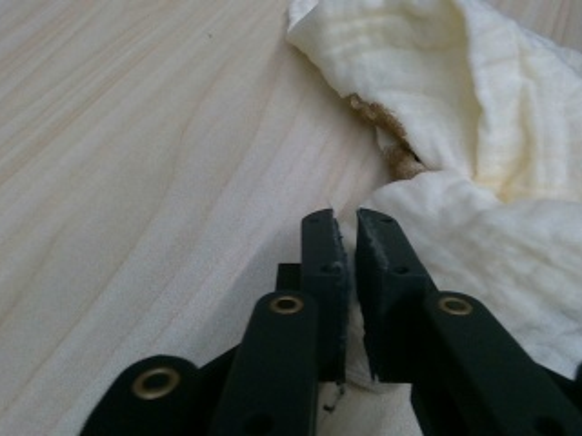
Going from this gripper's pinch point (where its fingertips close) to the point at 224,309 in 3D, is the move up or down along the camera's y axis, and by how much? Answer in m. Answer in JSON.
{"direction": "down", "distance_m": 0.018}

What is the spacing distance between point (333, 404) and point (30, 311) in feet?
0.274

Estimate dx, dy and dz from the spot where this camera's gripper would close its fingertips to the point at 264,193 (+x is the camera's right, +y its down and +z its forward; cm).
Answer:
(-2.4, -1.5, 1.2)

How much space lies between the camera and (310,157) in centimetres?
13.1

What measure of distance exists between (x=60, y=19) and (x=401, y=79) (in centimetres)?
13.4

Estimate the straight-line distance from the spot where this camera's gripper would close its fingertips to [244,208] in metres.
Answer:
0.033

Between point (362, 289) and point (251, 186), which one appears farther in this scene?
point (251, 186)

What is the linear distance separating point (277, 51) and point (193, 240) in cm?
8.2

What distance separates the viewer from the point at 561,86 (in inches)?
4.36

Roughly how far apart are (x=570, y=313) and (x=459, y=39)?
7.9cm

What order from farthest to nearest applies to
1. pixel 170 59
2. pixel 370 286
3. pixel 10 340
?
pixel 170 59
pixel 10 340
pixel 370 286

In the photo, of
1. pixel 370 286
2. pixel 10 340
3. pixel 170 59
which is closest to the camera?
pixel 370 286

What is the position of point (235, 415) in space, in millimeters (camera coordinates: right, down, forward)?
(-7, 24, 49)

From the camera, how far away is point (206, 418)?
56 mm

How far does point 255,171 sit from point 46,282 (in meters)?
0.067

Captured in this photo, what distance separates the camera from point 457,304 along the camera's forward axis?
7.0cm

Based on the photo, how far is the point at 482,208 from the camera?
9.6 cm

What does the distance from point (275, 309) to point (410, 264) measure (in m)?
0.028

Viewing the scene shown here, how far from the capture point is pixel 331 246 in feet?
0.277

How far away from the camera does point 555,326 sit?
0.288 ft

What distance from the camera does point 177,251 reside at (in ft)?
0.382

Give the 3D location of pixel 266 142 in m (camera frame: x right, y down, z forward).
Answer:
(-0.008, -0.025, 0.134)

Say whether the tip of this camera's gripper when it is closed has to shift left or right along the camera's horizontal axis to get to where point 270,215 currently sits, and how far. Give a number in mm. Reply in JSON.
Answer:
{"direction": "left", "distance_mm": 22}

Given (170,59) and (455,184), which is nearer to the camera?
(455,184)

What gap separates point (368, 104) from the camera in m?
0.120

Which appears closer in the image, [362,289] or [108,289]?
[362,289]

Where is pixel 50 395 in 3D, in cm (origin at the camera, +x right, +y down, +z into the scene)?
(-5.9, 4.4, 10.0)
